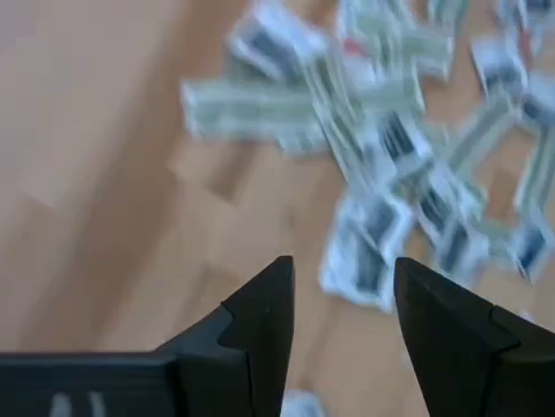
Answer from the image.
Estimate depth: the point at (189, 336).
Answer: Roughly 6.3 cm.
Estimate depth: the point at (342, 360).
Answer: Roughly 25.5 cm.
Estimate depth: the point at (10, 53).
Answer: Roughly 21.8 cm.
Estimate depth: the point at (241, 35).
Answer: Roughly 24.8 cm.
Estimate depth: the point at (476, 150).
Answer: Roughly 29.4 cm.
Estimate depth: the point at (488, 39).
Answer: Roughly 30.3 cm.
